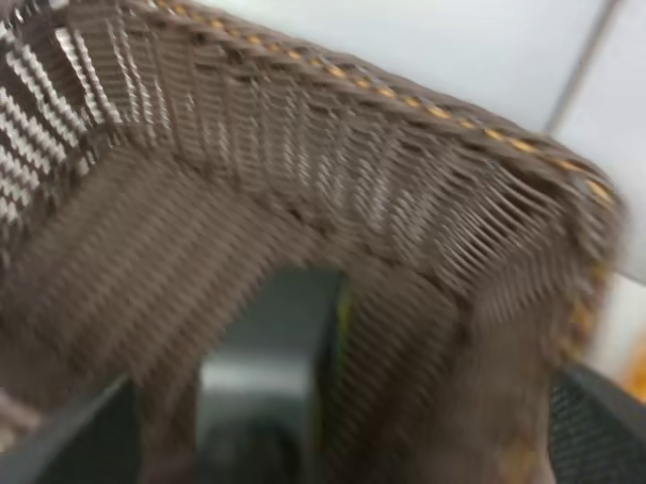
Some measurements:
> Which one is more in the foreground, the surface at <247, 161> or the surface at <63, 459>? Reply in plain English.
It's the surface at <63, 459>.
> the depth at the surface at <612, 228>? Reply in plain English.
The surface at <612, 228> sits about 0.255 m away.
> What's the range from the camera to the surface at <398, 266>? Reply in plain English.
The surface at <398, 266> sits about 0.384 m away.
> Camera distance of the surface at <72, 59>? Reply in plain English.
Around 0.394 m.
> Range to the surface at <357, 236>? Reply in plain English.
0.386 m from the camera.
